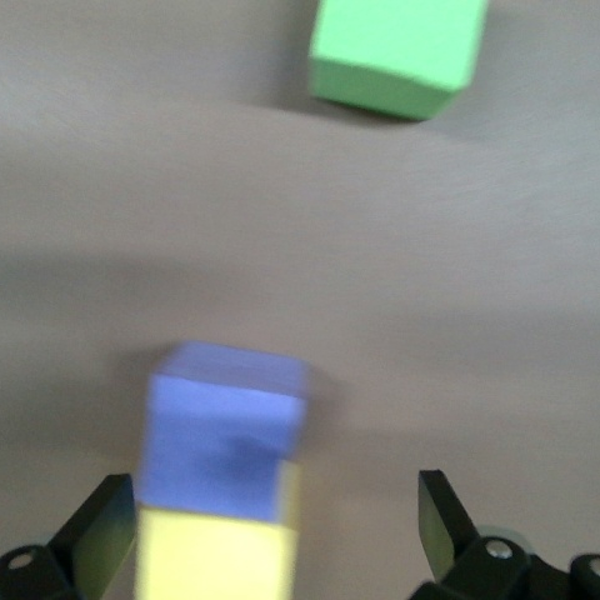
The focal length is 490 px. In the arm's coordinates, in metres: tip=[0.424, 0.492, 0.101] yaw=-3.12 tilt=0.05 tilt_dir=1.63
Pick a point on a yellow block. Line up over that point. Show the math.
Yellow block: pixel (195, 556)
Going straight down, the gripper lands at: (282, 443)
Error right in the image ≈ -0.036 m
Error up in the image ≈ -0.048 m
Image right, in the arm's axes = (cos(yaw), sin(yaw)) = (cos(-3.12), sin(-3.12)) = (-1.000, -0.022)
Image up, in the arm's axes = (-sin(yaw), cos(yaw)) = (0.022, -1.000)
Move = error right × image right + error up × image up = -0.036 × (-1.000, -0.022) + (-0.048) × (0.022, -1.000) = (0.035, 0.049) m
Target = tip + move = (0.424, 0.492) + (0.035, 0.049) = (0.459, 0.541) m
Length of the move = √(0.035² + 0.049²) = 0.060 m
Lined up before moving (within 0.02 m)? 0.060 ≥ 0.02, so no
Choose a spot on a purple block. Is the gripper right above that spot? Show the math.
Purple block: pixel (225, 418)
Going straight down, the gripper lands at: (282, 443)
Error right in the image ≈ -0.022 m
Error up in the image ≈ 0.011 m
Image right, in the arm's axes = (cos(yaw), sin(yaw)) = (cos(-3.12), sin(-3.12)) = (-1.000, -0.022)
Image up, in the arm's axes = (-sin(yaw), cos(yaw)) = (0.022, -1.000)
Move = error right × image right + error up × image up = -0.022 × (-1.000, -0.022) + 0.011 × (0.022, -1.000) = (0.022, -0.011) m
Target = tip + move = (0.424, 0.492) + (0.022, -0.011) = (0.446, 0.481) m
Length of the move = √(0.022² + (-0.011)²) = 0.025 m
Lined up (within 0.02 m)? 0.025 ≥ 0.02, so no
